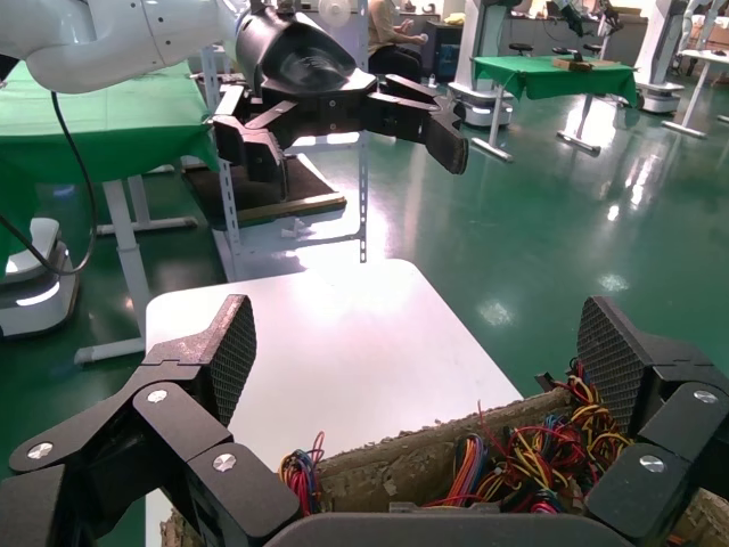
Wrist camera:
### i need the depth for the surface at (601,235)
Roughly 2492 millimetres

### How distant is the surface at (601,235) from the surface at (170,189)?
Roughly 2348 millimetres

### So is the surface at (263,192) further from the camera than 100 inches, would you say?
No

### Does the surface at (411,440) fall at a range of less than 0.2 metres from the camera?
No

